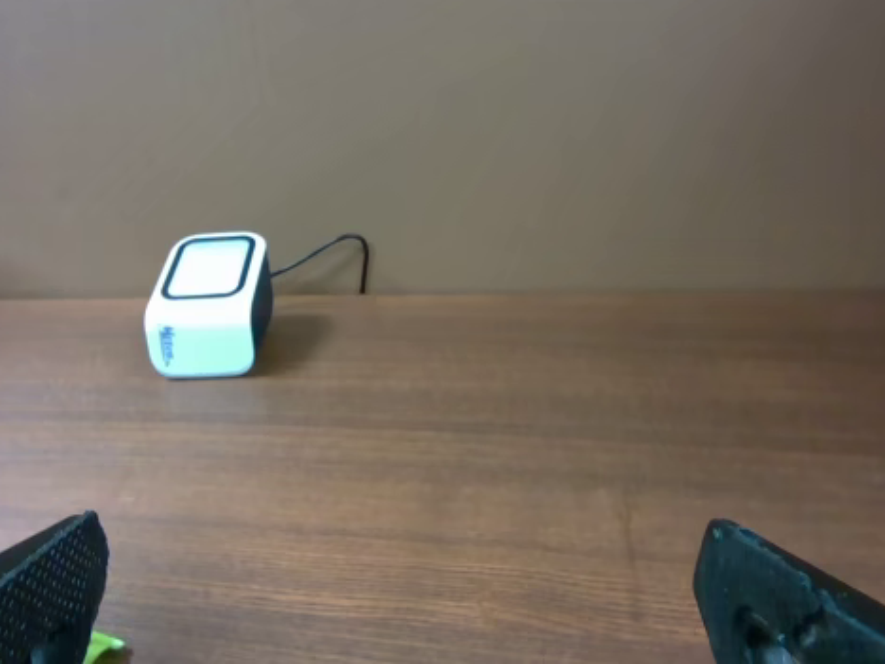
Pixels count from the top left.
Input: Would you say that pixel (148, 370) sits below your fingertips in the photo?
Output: No.
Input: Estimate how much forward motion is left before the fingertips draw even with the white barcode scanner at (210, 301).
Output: The gripper's remaining advance to be level with the white barcode scanner at (210, 301) is 38.1 cm.
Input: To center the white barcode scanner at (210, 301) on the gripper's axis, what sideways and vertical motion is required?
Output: The in-plane displacement from the gripper axis to the white barcode scanner at (210, 301) amounts to 15.5 cm to the left and 11.9 cm down.
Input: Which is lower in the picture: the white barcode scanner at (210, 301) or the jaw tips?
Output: The jaw tips are lower in the picture.
